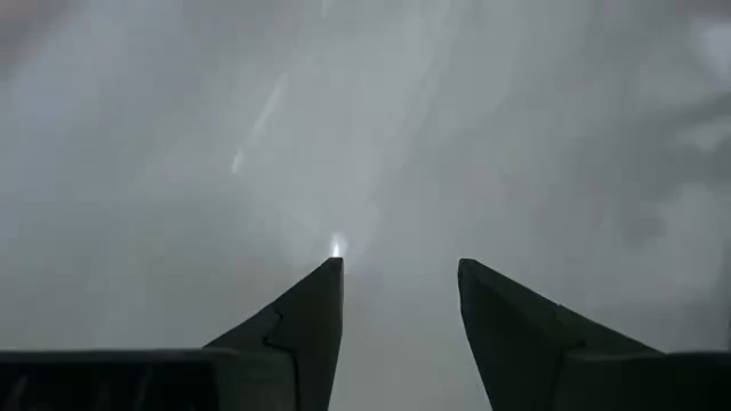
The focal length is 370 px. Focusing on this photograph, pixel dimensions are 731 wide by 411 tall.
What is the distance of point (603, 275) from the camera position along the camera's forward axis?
26.5 centimetres

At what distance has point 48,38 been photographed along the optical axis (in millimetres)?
182

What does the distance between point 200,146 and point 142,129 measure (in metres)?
0.029

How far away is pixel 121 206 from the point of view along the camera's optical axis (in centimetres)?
18.2

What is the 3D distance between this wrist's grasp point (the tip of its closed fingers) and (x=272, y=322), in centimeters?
5.1

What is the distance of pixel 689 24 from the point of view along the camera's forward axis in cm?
34.5

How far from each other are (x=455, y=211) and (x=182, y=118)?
0.167 m

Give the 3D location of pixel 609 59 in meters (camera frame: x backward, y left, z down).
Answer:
(-0.306, -0.201, -0.124)

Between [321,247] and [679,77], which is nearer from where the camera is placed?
[321,247]

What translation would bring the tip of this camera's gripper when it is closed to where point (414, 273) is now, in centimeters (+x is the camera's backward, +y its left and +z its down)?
(-11.2, -1.7, 2.0)

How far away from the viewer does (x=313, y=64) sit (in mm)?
222

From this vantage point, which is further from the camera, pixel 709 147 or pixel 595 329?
pixel 709 147

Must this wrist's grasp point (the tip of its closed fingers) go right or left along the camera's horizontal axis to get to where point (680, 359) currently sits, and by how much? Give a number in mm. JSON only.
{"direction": "right", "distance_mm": 24}

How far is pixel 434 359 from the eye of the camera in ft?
0.714

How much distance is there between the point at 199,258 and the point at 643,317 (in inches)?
12.04

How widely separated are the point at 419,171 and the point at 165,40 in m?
0.161

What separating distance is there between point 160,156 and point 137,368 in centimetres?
18.3

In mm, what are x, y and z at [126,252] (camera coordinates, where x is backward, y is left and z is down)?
(-179, 118, 22)

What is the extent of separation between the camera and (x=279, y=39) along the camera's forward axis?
218 millimetres

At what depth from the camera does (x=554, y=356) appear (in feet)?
0.199

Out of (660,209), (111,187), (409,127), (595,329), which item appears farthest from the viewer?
(660,209)

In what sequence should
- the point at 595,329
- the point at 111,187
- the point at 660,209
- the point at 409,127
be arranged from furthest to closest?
the point at 660,209 → the point at 409,127 → the point at 111,187 → the point at 595,329

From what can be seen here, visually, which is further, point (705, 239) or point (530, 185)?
point (705, 239)

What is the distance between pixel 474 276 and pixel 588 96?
27.0cm

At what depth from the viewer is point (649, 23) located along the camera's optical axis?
1.076 feet

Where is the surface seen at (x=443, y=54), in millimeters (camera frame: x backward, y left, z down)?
(-252, -51, -106)

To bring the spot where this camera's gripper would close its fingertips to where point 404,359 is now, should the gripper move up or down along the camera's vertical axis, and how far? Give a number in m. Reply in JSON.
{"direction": "down", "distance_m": 0.067}
